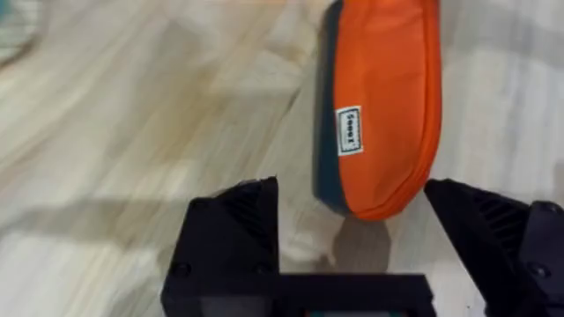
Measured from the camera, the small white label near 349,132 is 9 inches away.
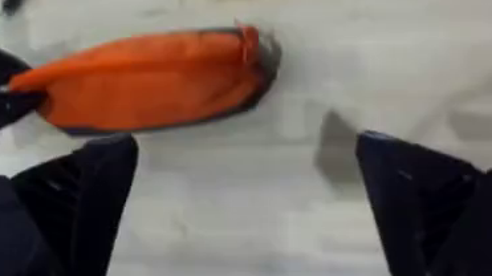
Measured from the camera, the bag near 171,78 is 15 inches away.
